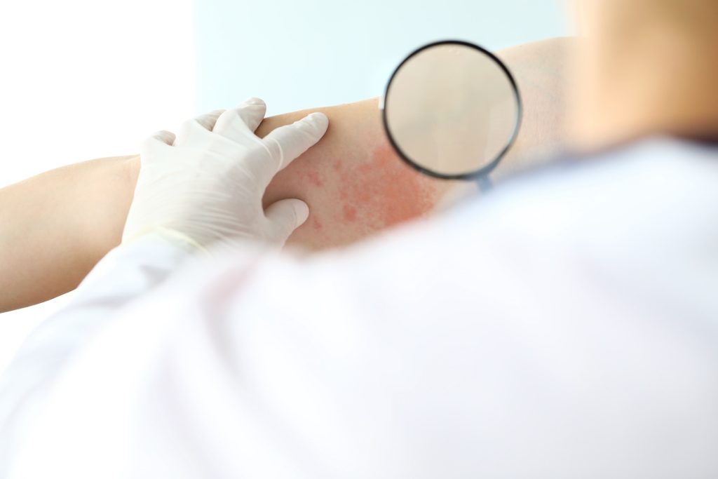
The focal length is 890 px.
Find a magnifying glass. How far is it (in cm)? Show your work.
Pixel: (451, 111)
Opposite edges: (420, 48), (490, 185)
Apparent size = √((490 - 420)² + (185 - 48)²) = 154 px
Physical size ≈ 9.1 cm
Distance = focal length × physical size / apparent size = 890 × 9.1 / 154 = 52.6 cm
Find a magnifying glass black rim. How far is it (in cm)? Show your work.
Pixel: (500, 153)
Opposite edges: (449, 178), (465, 41)
Apparent size = √((465 - 449)² + (178 - 41)²) = 138 px
Physical size ≈ 7.8 cm
Distance = focal length × physical size / apparent size = 890 × 7.8 / 138 = 50.3 cm
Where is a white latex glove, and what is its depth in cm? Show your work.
Pixel: (219, 179)
Opposite edges: (127, 215), (326, 129)
Apparent size = √((326 - 127)² + (215 - 129)²) = 217 px
Physical size ≈ 15.1 cm
Distance = focal length × physical size / apparent size = 890 × 15.1 / 217 = 61.9 cm
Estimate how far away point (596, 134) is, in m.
0.401
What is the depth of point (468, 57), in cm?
51.8
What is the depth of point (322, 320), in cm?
38.8
